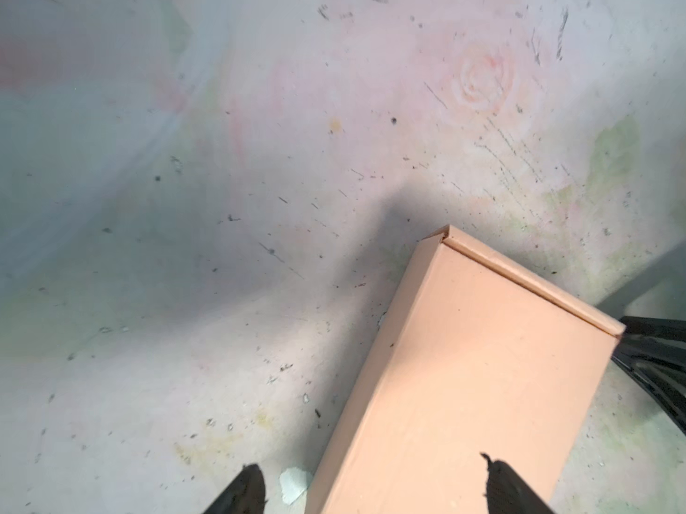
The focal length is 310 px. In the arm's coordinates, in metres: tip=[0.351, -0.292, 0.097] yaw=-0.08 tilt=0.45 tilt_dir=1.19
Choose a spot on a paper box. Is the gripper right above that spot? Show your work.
Paper box: at (461, 392)
Going straight down, the gripper lands at: (362, 410)
Error right in the image: about 0.044 m
Error up in the image: about 0.005 m
Image right, in the arm's axes = (cos(yaw), sin(yaw)) = (cos(-0.08), sin(-0.08)) = (0.997, -0.080)
Image up, in the arm's axes = (-sin(yaw), cos(yaw)) = (0.080, 0.997)
Move = error right * image right + error up * image up = 0.044 * (0.997, -0.080) + 0.005 * (0.080, 0.997) = (0.044, 0.001) m
New position = tip + move = (0.351, -0.292) + (0.044, 0.001) = (0.395, -0.291) m
Distance to move = sqrt(0.044^2 + 0.001^2) = 0.044 m
Lined up (within 0.02 m)? 0.044 >= 0.02, so no
